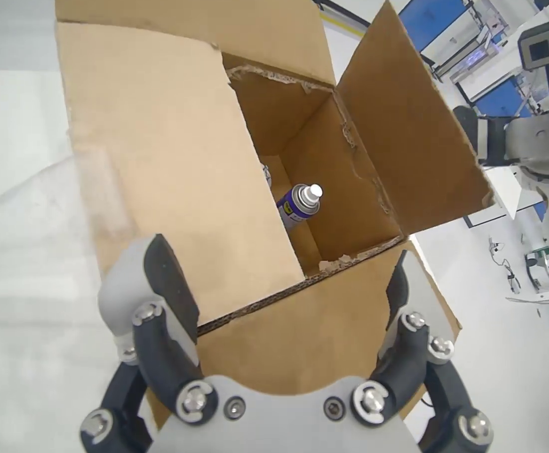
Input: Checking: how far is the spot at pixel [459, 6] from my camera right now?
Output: 296.9 cm
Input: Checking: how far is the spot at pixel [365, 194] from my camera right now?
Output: 33.5 cm
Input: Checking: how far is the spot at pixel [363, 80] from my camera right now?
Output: 29.0 cm
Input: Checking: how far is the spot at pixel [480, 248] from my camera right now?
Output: 250.7 cm
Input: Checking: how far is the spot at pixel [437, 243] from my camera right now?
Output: 208.1 cm
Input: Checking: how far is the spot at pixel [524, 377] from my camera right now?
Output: 210.3 cm
